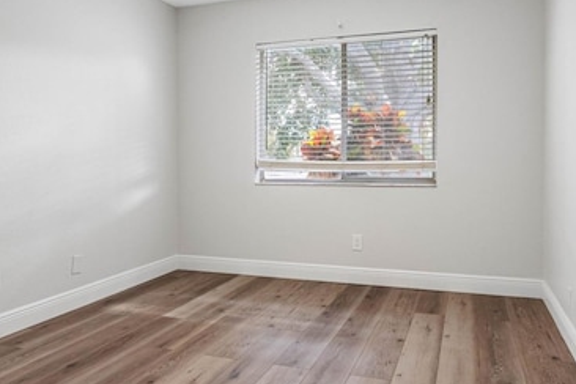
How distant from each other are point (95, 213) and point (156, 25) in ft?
5.59

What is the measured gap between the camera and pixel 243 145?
159 inches

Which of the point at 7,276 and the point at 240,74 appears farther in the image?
the point at 240,74

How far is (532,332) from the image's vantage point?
8.63 feet

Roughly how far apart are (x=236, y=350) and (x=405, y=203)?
5.64ft

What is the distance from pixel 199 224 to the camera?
4.29 metres

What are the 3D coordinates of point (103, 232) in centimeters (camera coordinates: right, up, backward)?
(-137, -28, -357)

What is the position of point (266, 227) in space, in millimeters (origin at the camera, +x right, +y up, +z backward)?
(-170, -294, -4020)

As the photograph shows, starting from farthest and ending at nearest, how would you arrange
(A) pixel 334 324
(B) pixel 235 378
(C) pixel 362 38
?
1. (C) pixel 362 38
2. (A) pixel 334 324
3. (B) pixel 235 378

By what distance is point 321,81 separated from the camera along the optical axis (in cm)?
377

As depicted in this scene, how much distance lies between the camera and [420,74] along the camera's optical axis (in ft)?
11.3

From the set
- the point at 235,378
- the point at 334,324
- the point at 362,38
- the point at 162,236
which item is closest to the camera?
the point at 235,378

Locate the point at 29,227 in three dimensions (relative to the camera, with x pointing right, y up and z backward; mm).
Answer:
(-1598, -204, -3003)

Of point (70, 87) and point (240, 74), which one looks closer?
point (70, 87)

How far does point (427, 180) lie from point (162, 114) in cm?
237

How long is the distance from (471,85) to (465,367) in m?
2.02

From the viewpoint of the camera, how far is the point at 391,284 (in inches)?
143

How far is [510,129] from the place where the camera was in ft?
10.5

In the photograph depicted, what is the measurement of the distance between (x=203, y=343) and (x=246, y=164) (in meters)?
1.76

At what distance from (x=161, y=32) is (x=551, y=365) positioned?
12.5 feet

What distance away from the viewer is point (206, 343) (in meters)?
2.68

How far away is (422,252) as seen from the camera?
352cm
